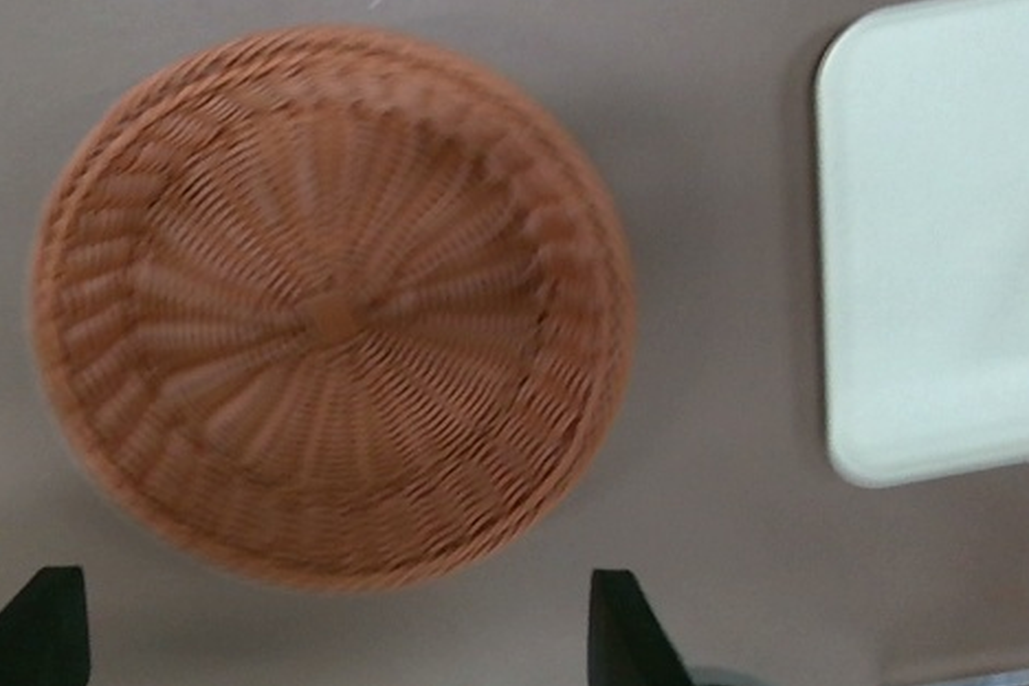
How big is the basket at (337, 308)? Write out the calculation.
Actual size ≈ 28.7 cm
Opposite edges: (34, 307), (634, 307)
Size in pixels = 634 − 34 = 600 px
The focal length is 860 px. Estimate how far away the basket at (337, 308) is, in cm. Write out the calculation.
Depth = focal length × actual size / size in pixels = 860 × 28.7 / 600 = 41.1 cm
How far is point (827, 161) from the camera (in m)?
0.44
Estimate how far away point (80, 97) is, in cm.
42.9
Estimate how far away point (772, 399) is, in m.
0.49
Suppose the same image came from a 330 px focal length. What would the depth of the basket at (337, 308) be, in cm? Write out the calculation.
Depth = focal length × actual size / size in pixels = 330 × 28.7 / 600 = 15.8 cm
